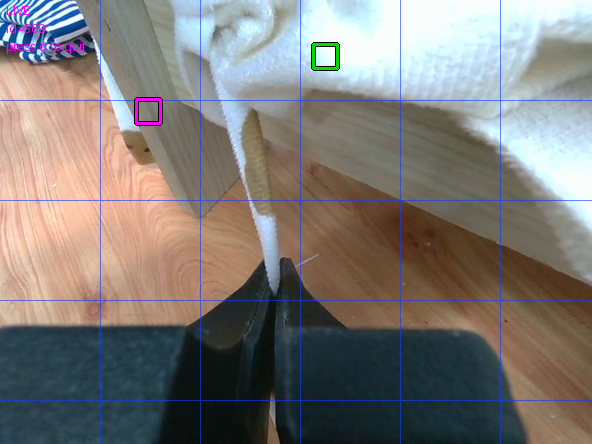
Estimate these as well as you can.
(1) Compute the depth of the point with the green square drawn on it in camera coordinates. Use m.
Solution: The depth is 0.062 m.
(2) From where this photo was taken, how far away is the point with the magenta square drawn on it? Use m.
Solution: Close to 0.138 m.
